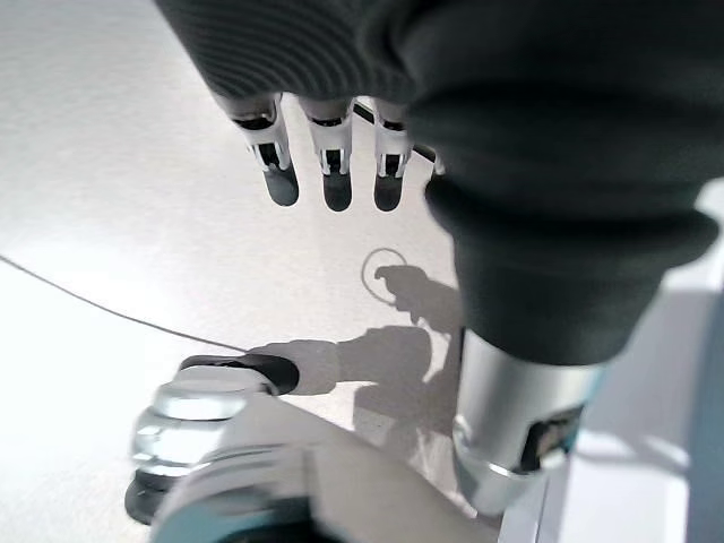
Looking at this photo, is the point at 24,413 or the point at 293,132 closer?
the point at 24,413

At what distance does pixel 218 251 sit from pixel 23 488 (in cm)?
43.5

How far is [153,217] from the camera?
590mm

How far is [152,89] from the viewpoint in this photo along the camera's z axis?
24.46 inches

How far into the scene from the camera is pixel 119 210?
571 mm

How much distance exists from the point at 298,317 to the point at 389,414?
10.35 inches

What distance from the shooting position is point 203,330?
1.936 ft

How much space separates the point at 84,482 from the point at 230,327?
0.296 m

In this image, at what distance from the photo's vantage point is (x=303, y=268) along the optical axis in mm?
665

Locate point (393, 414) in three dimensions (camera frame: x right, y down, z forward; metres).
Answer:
(0.072, 0.228, 0.682)

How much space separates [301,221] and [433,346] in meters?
0.370

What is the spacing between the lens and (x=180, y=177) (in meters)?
0.616

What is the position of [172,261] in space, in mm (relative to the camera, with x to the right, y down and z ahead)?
(-312, -63, 588)

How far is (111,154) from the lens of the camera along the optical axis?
0.582 m

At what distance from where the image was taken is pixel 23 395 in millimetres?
497

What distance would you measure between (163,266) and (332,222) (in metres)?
0.313

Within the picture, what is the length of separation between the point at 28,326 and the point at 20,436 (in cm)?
15.5

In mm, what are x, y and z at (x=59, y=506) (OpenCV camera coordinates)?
(-424, 296, 495)

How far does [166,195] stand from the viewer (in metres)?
0.604
